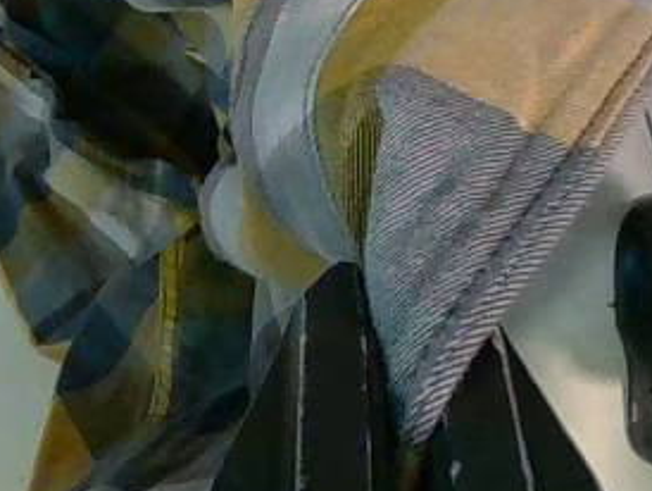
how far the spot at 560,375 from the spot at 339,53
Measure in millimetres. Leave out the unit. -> 639
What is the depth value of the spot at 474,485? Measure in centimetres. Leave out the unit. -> 7.4
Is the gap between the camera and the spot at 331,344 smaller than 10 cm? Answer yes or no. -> yes
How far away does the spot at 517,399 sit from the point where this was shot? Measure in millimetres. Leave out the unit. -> 78
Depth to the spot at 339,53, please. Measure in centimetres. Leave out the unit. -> 10.0
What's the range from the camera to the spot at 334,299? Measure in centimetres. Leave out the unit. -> 8.4
